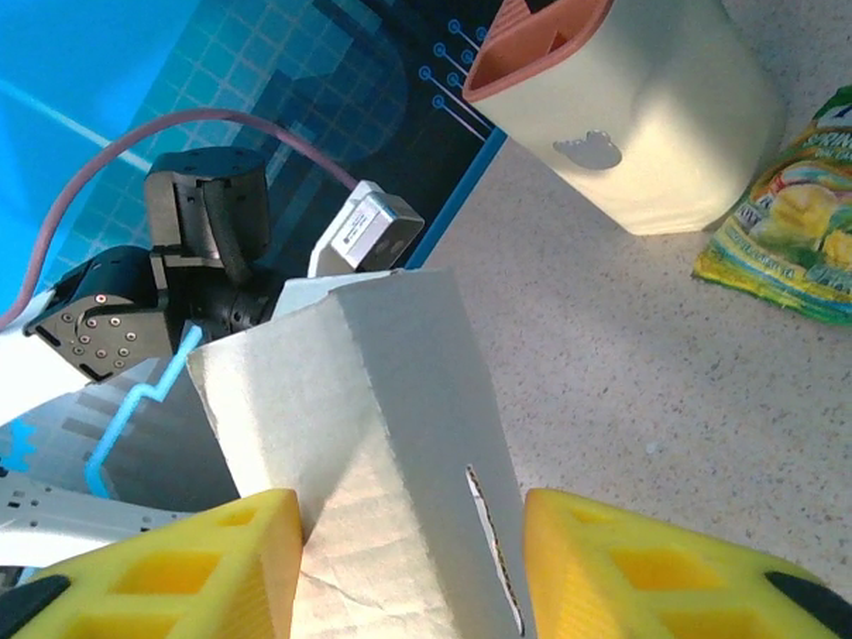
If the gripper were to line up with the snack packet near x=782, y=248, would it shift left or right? right
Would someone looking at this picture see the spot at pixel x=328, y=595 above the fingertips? no
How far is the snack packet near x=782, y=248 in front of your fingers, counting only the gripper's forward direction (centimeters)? 26.1
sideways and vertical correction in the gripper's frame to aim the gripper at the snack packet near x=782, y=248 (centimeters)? 23.7 to the right, 4.5 down
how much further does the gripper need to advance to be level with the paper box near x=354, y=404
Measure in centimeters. 0.5
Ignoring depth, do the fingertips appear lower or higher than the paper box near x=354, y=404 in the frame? lower
